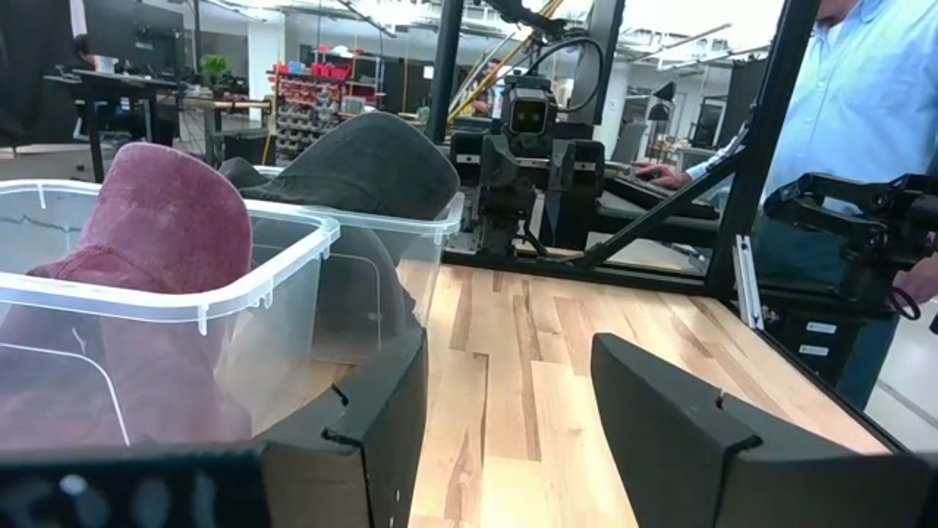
1. How far are you from the maroon hat at pixel (164,244)? Measure from the fingertips. No need to be exact.
25 centimeters.
